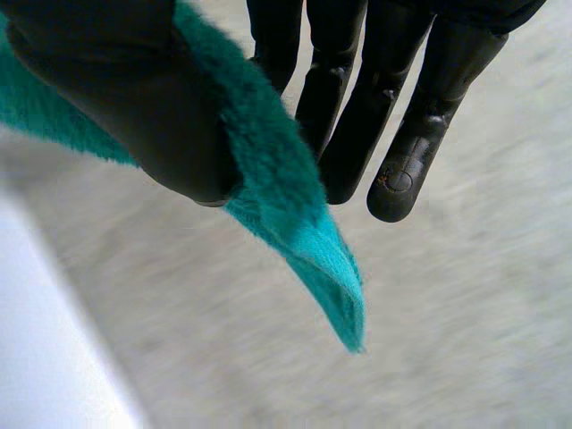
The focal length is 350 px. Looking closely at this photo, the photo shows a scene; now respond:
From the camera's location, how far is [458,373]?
524 mm

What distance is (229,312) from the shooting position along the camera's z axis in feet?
1.81

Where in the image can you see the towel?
[296,214]

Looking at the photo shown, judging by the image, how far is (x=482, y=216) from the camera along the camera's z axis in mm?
558

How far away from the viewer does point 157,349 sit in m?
0.55

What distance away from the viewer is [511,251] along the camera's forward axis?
0.55 m

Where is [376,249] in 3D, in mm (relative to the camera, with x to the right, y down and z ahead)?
(148, 61, 557)

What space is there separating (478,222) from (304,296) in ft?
0.99

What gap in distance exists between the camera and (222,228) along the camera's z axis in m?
0.57

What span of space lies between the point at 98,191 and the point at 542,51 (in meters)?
0.79

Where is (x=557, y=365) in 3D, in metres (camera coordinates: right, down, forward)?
(0.409, 0.229, 0.520)

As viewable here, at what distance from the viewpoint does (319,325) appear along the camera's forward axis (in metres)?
0.54

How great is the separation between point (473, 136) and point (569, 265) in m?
0.25

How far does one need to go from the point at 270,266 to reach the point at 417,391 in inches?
11.40

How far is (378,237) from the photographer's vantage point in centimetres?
56.0
